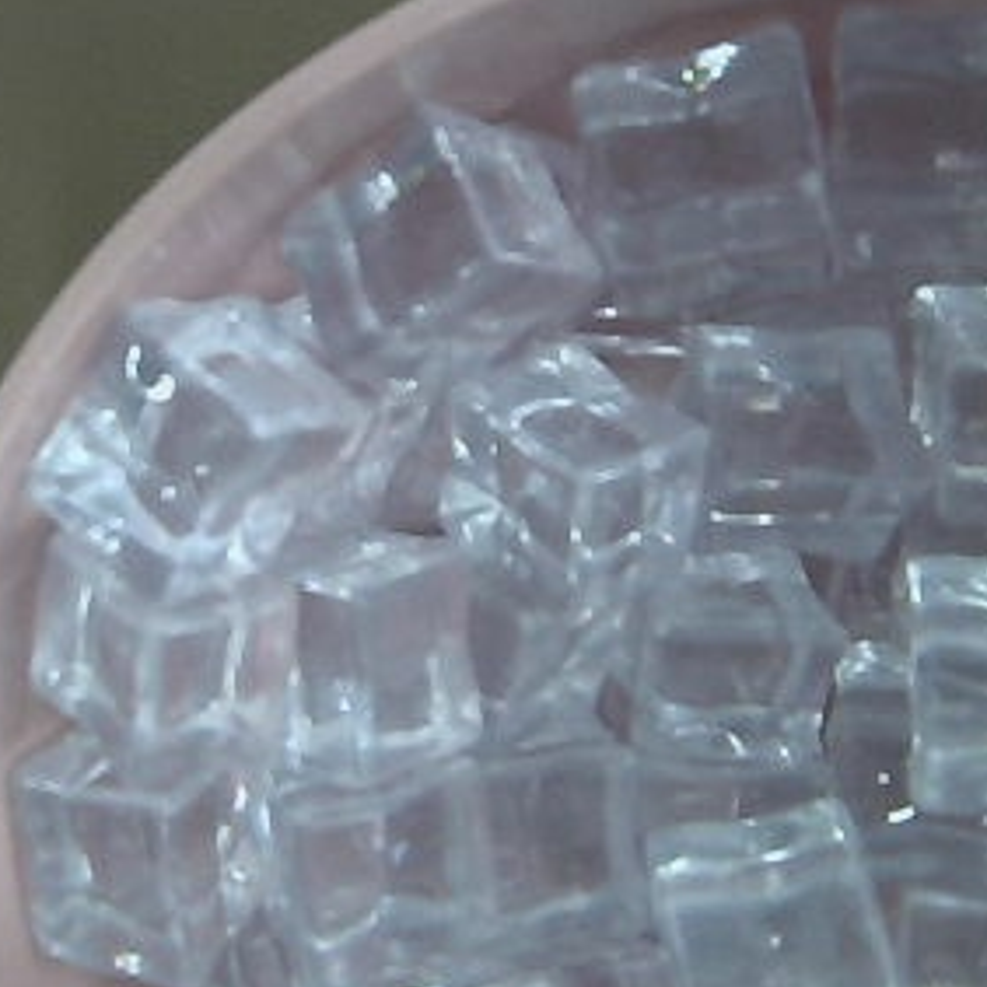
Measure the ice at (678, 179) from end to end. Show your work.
Physical size ~ 2.4 cm
Edge pixels: (585, 197), (820, 154)
Size in pixels = sqrt((820 - 585)**2 + (197 - 154)**2) = 239 px
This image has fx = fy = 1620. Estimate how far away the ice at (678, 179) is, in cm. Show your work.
Distance = focal length * physical size / size in pixels = 1620 * 2.4 / 239 = 16.3 cm
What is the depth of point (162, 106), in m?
0.25
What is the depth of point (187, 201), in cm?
14.7
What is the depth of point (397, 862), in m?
0.19
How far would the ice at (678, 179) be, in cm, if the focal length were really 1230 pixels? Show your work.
Distance = focal length * physical size / size in pixels = 1230 * 2.4 / 239 = 12.4 cm
